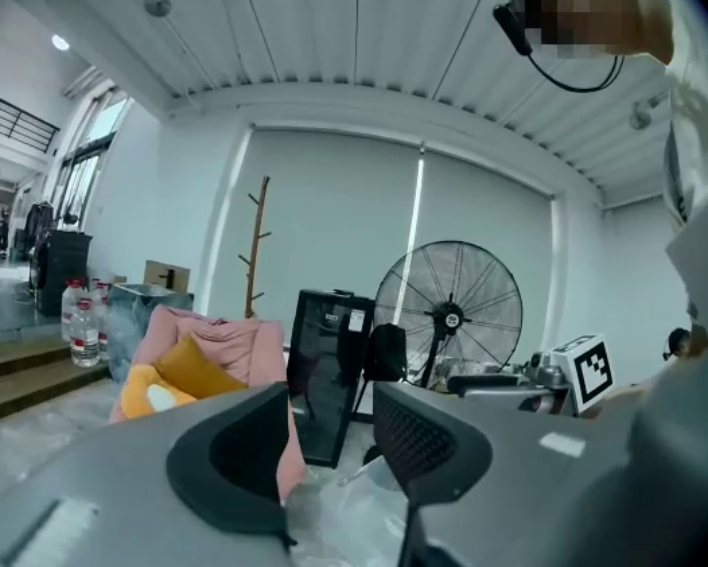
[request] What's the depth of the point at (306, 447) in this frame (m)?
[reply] 0.96 m
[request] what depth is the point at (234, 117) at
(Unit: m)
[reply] 1.47 m
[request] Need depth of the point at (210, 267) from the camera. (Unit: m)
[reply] 1.56 m
